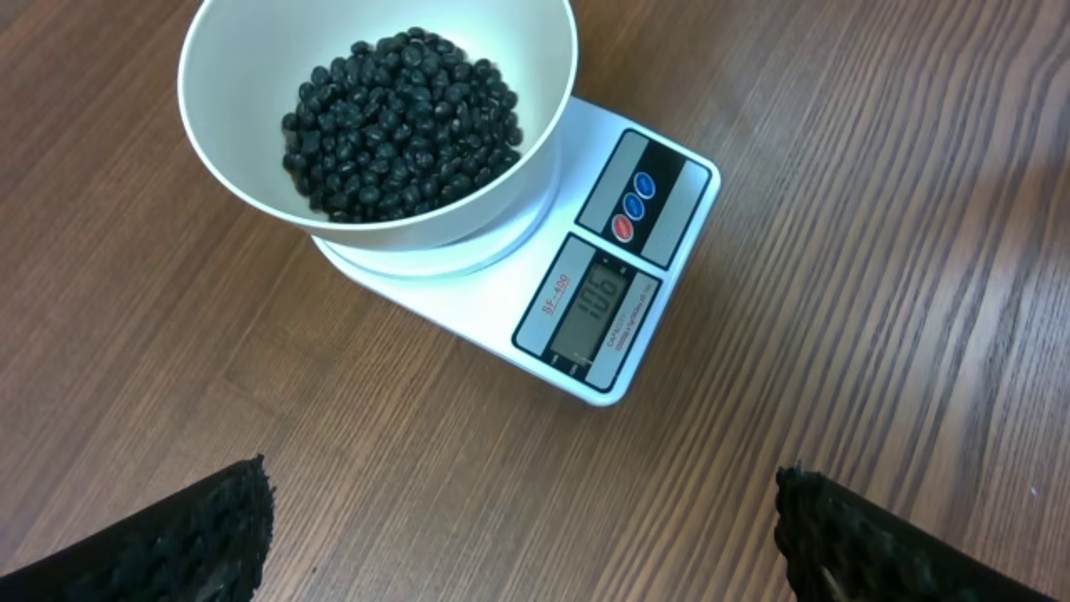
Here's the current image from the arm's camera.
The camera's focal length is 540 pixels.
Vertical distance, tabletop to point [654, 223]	2 cm
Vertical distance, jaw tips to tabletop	19 cm
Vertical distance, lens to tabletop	29 cm
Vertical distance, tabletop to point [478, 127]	6 cm
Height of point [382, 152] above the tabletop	6 cm
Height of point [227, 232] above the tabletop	0 cm
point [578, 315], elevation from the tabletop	2 cm
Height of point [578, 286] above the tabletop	2 cm
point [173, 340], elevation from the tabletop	0 cm
